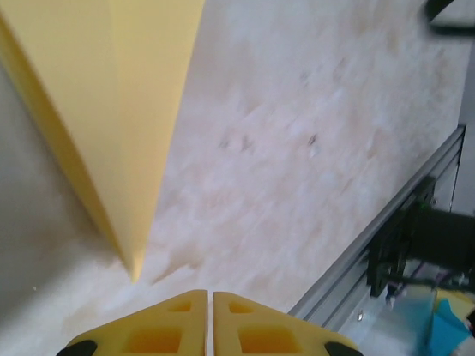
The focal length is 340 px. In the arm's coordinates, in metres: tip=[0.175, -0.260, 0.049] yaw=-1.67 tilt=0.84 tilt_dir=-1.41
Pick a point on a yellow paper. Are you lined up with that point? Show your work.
Yellow paper: at (93, 50)
Going straight down, the gripper lands at: (136, 264)
Gap right in the image ≈ -0.010 m
Gap up in the image ≈ 0.069 m
Image right, in the arm's axes = (cos(yaw), sin(yaw)) = (cos(-1.67), sin(-1.67)) = (-0.099, -0.995)
Image up, in the arm's axes = (-sin(yaw), cos(yaw)) = (0.995, -0.099)
Move = gap right × image right + gap up × image up = -0.010 × (-0.099, -0.995) + 0.069 × (0.995, -0.099) = (0.070, 0.003) m
Target = tip + move = (0.175, -0.260) + (0.070, 0.003) = (0.245, -0.257) m
Length of the move = √(0.070² + 0.003²) = 0.070 m
Lined up (within 0.02 m)? 0.070 ≥ 0.02, so no
